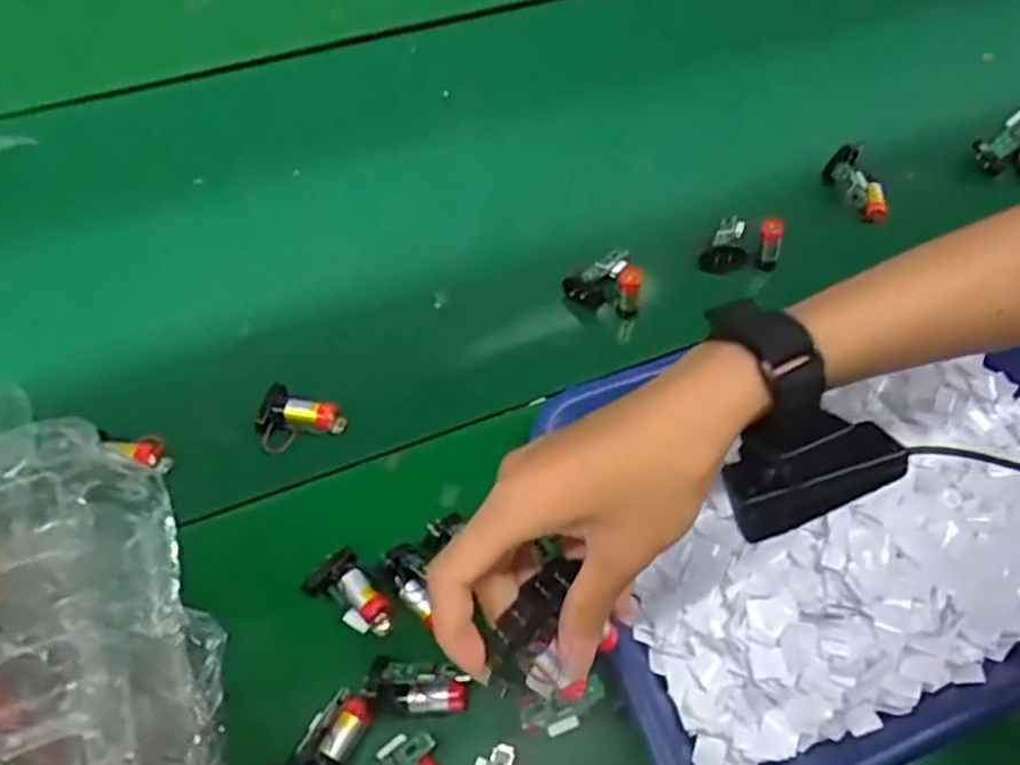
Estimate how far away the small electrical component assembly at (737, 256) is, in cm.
55.1
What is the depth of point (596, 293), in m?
0.506
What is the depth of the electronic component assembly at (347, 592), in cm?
42.0
